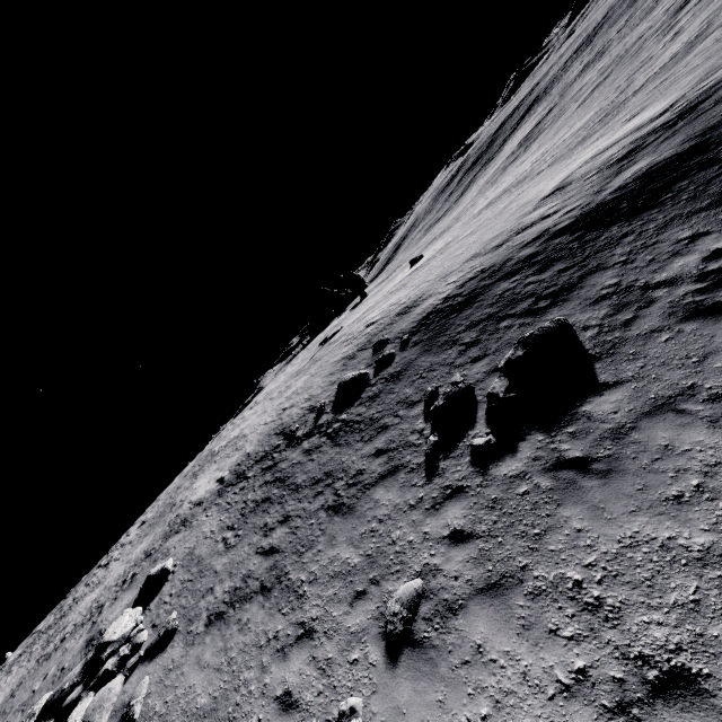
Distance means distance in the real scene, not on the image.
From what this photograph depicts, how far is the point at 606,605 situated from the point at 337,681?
14.7 ft

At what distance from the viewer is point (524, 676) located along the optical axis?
4629 millimetres

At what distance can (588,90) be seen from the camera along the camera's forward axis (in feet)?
118

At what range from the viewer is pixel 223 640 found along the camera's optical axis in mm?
8672

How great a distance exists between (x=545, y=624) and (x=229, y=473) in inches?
662

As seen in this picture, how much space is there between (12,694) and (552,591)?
2279 cm

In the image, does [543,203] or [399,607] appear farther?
[543,203]

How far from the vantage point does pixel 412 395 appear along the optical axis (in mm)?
12188

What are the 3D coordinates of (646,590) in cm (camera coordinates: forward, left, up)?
(450, -357, -286)

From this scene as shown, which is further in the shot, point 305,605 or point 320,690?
point 305,605

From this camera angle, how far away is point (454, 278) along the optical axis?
18375 millimetres

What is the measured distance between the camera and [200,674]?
824 centimetres

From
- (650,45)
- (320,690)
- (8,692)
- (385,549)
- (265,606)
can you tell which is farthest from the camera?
(650,45)

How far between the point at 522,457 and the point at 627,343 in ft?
11.1

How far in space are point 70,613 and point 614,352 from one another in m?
29.0

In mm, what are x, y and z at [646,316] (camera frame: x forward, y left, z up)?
(7867, -6232, 971)

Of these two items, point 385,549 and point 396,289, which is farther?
point 396,289

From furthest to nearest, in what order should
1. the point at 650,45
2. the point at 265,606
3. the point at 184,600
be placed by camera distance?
1. the point at 650,45
2. the point at 184,600
3. the point at 265,606

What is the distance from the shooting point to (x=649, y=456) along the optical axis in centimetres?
571

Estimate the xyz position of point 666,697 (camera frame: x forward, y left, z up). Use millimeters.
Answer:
(3748, -3168, -3496)

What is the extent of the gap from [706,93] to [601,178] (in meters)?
4.19

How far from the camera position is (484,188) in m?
49.1

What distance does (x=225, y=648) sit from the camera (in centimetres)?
844
